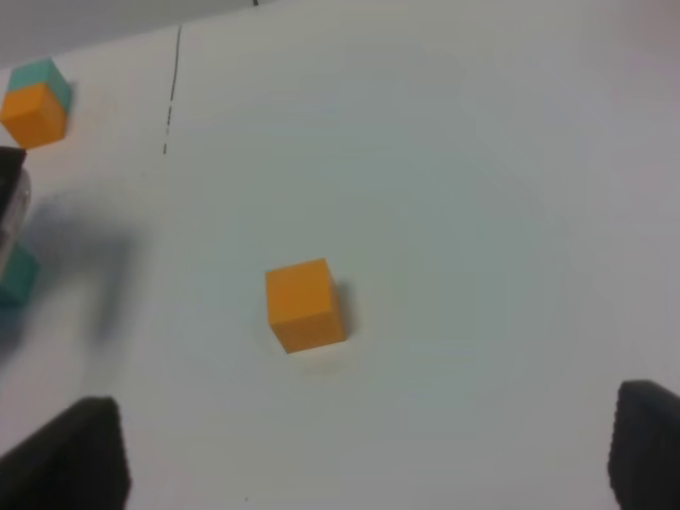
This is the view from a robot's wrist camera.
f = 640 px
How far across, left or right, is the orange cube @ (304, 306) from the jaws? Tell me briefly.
2.4 centimeters left, approximately.
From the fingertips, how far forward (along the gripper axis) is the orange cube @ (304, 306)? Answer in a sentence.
The orange cube @ (304, 306) is 24.2 centimeters ahead.
